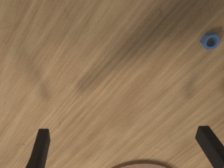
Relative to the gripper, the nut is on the right.
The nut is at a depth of 0.14m.
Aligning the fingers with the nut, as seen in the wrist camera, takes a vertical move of 0.06m up.
